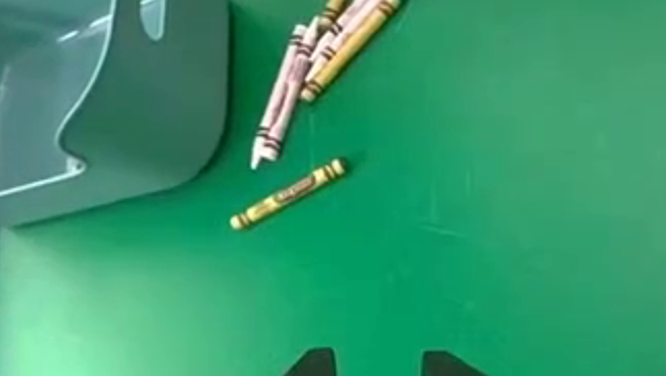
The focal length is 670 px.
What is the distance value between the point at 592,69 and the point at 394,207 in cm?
11.7

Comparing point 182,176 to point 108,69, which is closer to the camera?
point 108,69

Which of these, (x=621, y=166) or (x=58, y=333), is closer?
(x=621, y=166)

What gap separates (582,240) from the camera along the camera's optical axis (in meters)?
0.308

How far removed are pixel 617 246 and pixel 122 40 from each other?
25.2 cm

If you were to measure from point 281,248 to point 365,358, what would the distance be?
3.30 inches

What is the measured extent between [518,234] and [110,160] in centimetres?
21.9

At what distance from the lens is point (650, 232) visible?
0.967ft

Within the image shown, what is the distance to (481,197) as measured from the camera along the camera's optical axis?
337mm

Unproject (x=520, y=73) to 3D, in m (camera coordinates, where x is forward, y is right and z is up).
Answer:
(0.349, 0.095, 0.057)

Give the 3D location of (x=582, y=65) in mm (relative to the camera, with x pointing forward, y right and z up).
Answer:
(335, 121, 59)

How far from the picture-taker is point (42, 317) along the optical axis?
0.461 meters

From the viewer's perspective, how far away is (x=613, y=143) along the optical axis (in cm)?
31.5

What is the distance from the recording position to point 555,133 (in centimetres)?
33.0

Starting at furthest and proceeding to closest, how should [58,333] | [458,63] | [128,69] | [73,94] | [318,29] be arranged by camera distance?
[73,94], [58,333], [318,29], [458,63], [128,69]

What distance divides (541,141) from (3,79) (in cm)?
44.1

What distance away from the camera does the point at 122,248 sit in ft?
1.460

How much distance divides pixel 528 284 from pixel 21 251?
373 mm

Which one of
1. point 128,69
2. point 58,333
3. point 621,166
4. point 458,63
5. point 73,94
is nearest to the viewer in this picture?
point 621,166

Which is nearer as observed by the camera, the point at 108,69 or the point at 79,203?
the point at 108,69

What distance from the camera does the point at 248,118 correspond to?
427 mm

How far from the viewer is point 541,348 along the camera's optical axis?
300 millimetres

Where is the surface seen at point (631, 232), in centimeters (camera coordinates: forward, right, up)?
(29.9, 13.3, -2.0)
